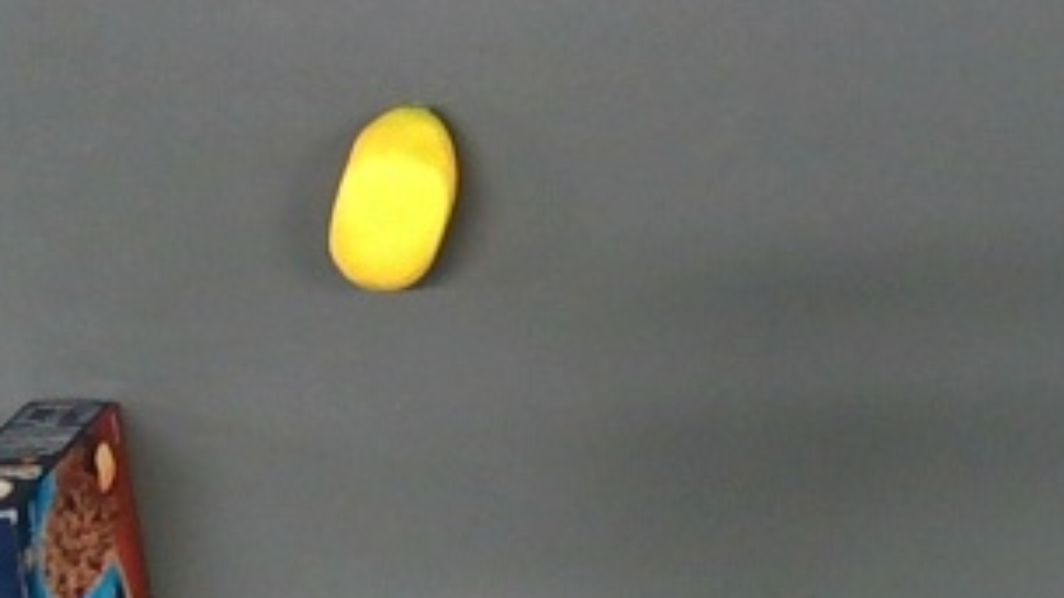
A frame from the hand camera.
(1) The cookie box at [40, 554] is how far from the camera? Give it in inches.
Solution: 21.7 inches
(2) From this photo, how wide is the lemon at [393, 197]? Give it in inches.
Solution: 1.9 inches
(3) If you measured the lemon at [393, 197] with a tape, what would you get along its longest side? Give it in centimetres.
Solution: 8.4 centimetres
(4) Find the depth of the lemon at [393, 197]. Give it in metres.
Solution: 0.575 metres
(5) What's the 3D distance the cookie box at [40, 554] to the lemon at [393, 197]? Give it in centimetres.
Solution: 20.4 centimetres
